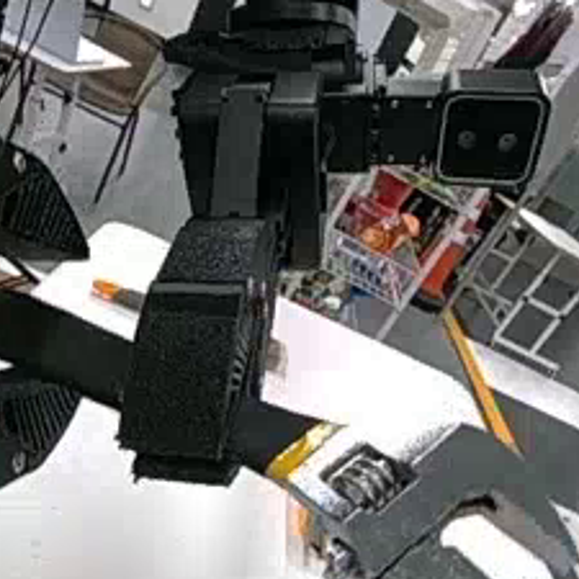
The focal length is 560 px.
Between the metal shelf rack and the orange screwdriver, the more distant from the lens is the metal shelf rack.
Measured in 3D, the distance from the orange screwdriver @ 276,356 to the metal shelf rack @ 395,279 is 0.861 meters.
